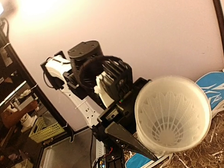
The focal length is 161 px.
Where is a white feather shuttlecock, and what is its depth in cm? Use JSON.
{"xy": [170, 129], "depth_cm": 14.0}
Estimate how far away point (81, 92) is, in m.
0.32
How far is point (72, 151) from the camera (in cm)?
76.6
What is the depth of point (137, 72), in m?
0.78
